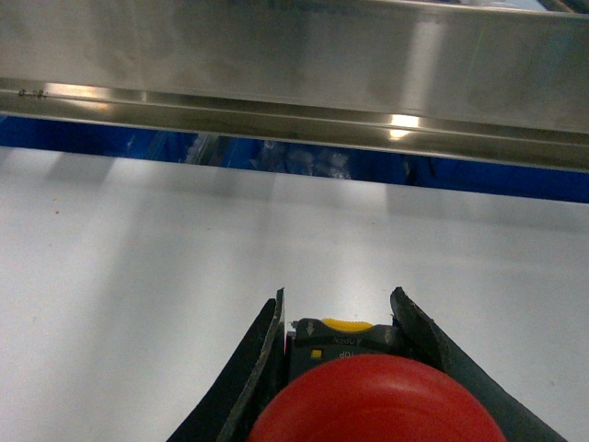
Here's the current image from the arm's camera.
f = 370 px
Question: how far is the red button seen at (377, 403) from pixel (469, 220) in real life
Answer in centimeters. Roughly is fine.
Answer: 32 cm

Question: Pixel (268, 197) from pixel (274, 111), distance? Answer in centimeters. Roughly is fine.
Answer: 10 cm

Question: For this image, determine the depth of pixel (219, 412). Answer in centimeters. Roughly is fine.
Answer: 6 cm

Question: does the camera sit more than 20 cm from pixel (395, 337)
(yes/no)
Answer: no

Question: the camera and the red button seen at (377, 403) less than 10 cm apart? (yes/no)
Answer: yes

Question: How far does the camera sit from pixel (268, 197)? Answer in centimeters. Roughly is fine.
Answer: 35 cm

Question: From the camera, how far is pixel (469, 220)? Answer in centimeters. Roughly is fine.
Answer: 35 cm

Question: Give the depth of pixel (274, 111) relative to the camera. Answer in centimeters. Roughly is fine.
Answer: 26 cm

